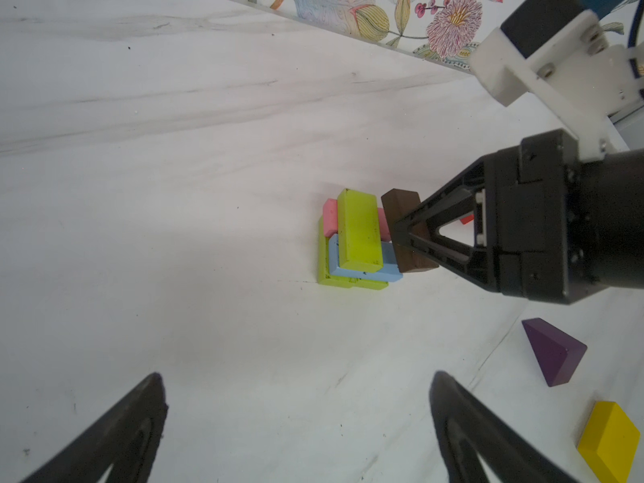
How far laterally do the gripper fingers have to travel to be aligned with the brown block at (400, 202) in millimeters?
Estimate: 82 mm right.
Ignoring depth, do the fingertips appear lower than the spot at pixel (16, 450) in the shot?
No.
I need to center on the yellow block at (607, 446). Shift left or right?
From what I can see, right.
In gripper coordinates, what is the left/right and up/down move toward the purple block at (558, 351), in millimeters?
You'd move 242 mm right and 114 mm down.
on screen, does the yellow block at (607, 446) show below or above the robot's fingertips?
In the camera image, the yellow block at (607, 446) is below the robot's fingertips.
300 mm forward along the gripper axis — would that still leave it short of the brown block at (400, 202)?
No.
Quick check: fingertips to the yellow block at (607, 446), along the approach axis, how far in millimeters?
66 mm from the fingertips.
